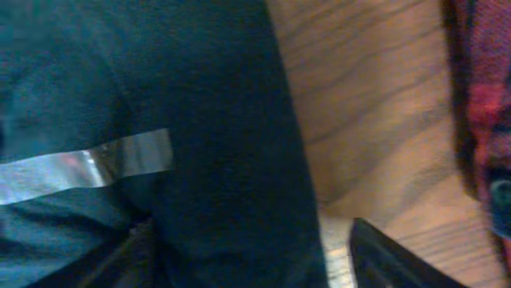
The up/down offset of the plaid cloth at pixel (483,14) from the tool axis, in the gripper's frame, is 0.074m up.
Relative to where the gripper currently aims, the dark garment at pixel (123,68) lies 0.044m to the left and 0.058m up.
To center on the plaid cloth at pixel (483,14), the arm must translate right.
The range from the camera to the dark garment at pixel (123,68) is 0.088m.
